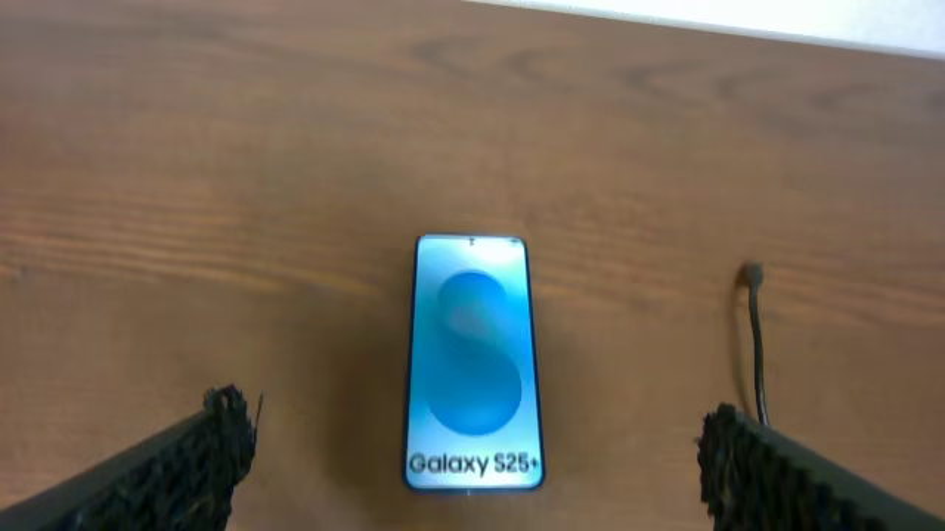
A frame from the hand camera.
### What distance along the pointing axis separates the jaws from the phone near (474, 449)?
Roughly 0.114 meters ahead of the tips.

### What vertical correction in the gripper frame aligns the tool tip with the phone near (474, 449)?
The gripper should go 0.126 meters down.

